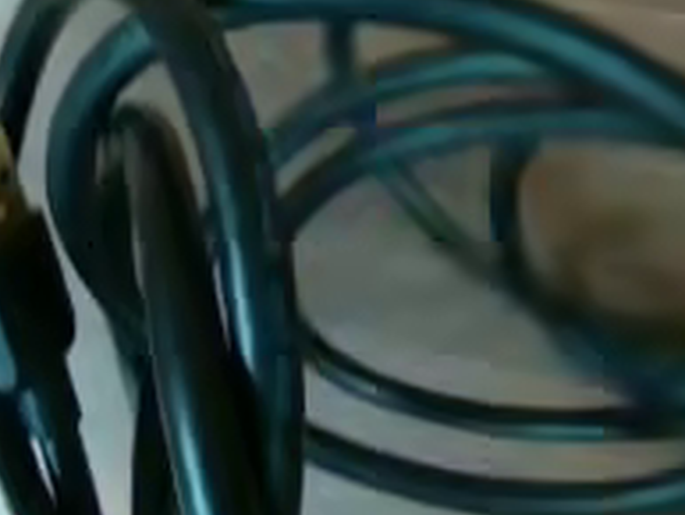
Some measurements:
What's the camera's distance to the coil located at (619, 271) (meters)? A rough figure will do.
It's about 0.23 m away.
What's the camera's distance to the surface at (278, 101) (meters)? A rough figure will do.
It's about 0.24 m away.
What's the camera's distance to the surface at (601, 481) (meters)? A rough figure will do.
It's about 0.23 m away.
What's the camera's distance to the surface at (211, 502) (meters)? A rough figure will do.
It's about 0.09 m away.
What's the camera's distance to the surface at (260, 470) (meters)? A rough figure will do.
It's about 0.09 m away.
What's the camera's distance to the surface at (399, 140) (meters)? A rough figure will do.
It's about 0.23 m away.
